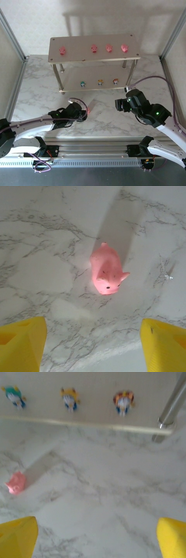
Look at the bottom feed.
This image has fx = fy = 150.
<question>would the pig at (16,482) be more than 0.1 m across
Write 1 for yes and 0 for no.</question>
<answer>0</answer>
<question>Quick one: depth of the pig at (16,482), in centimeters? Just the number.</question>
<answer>32.1</answer>
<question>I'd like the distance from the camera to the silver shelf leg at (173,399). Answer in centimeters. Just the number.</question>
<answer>23.6</answer>
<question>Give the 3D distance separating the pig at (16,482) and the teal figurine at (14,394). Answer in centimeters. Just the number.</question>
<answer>18.0</answer>
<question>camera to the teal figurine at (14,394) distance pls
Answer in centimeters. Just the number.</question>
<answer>30.6</answer>
